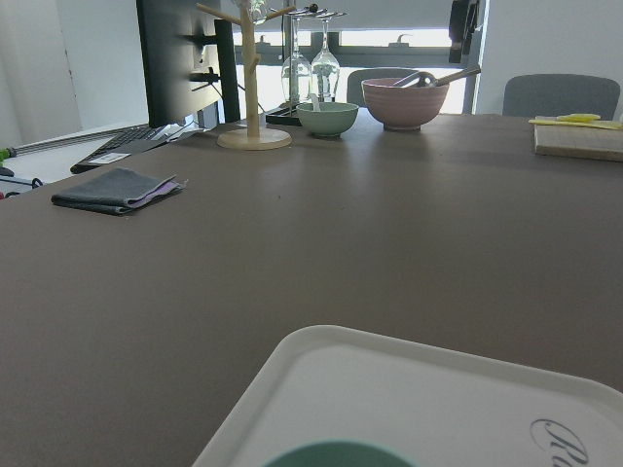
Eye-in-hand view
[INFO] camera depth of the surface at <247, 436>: 25.0 cm.
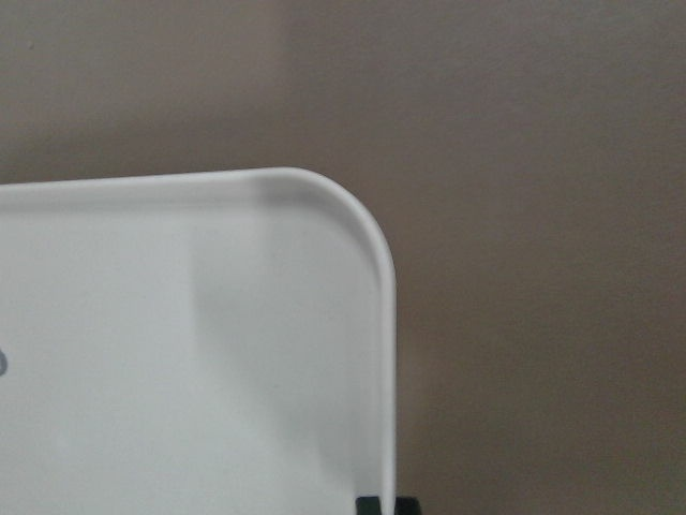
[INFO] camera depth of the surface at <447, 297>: 21.4 cm.
